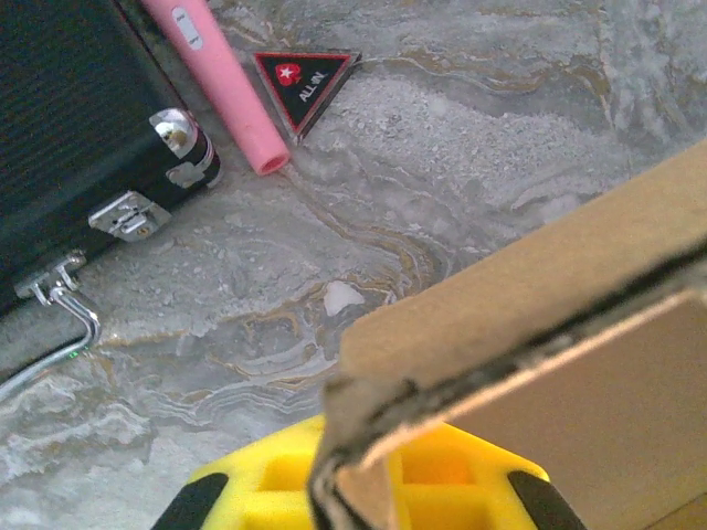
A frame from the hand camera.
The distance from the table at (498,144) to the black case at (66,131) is 22.0 cm.
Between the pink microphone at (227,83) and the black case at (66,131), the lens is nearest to the black case.
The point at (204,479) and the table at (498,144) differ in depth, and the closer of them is the point at (204,479).
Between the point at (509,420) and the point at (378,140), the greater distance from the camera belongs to the point at (378,140).
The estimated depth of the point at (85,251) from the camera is 21.8 cm.
